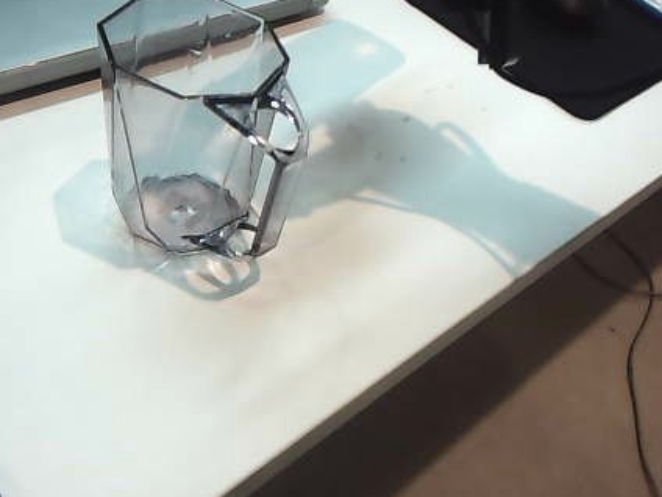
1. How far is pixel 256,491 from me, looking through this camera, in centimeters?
It's 30.2 centimeters away.
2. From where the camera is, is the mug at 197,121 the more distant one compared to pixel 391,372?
no
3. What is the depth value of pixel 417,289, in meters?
It's roughly 0.376 meters from the lens.
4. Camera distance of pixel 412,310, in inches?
The camera is 14.4 inches from pixel 412,310.
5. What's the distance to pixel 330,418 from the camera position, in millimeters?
It's roughly 315 millimeters from the lens.
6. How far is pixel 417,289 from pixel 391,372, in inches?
Best guess: 2.2 inches.
